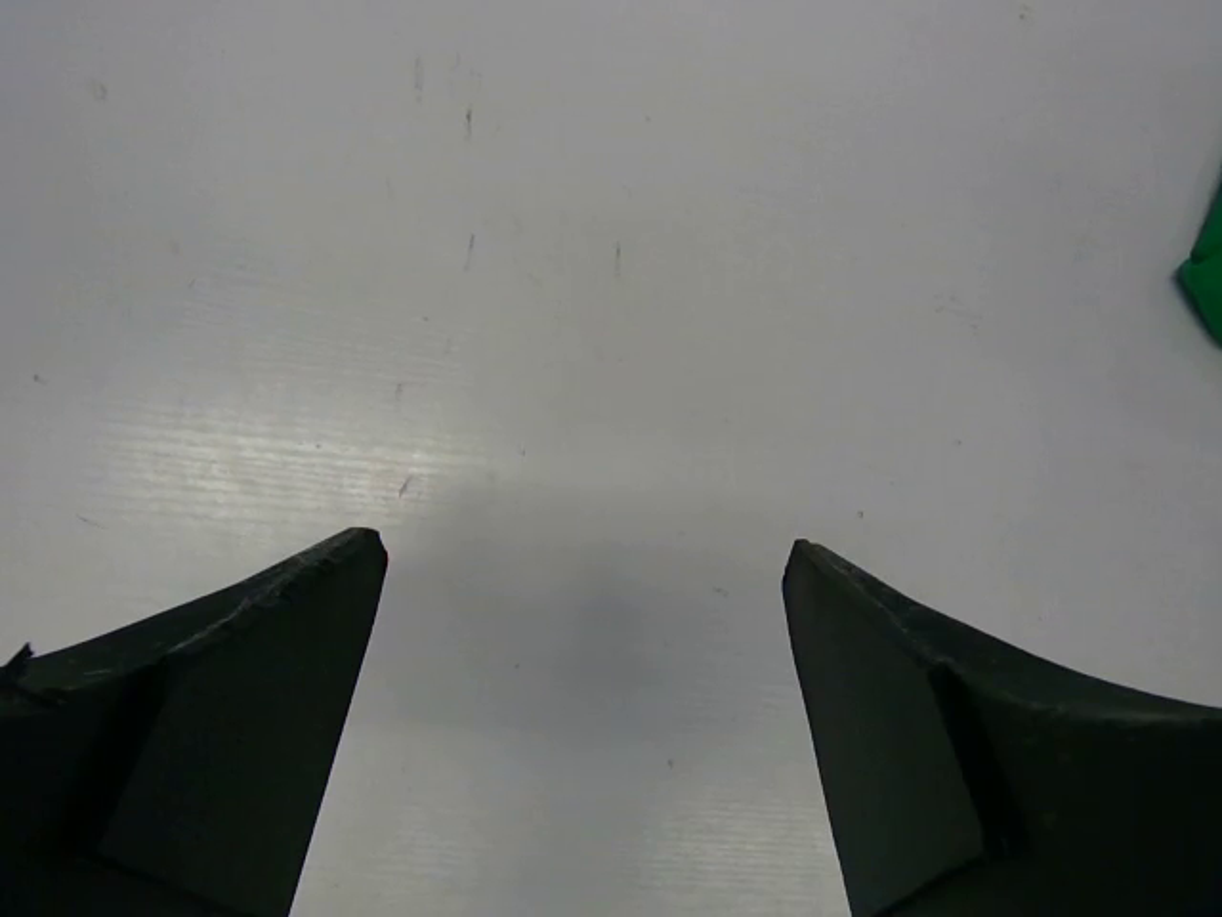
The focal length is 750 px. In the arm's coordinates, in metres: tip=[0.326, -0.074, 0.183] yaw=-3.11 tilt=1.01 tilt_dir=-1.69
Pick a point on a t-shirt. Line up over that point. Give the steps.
T-shirt: at (1207, 277)
Where the gripper would land: (501, 549)
Offset right in the picture ~ 0.352 m
Offset up in the picture ~ 0.140 m
Picture right, in the arm's axes = (cos(yaw), sin(yaw)) = (cos(-3.11), sin(-3.11)) = (-1.000, -0.032)
Picture up, in the arm's axes = (-sin(yaw), cos(yaw)) = (0.032, -1.000)
Move = offset right * picture right + offset up * picture up = 0.352 * (-1.000, -0.032) + 0.140 * (0.032, -1.000) = (-0.348, -0.151) m
New position = tip + move = (0.326, -0.074) + (-0.348, -0.151) = (-0.022, -0.225) m
Distance to move = sqrt((-0.348)**2 + (-0.151)**2) = 0.379 m
Lined up already (within 0.02 m)? 0.379 >= 0.02, so no
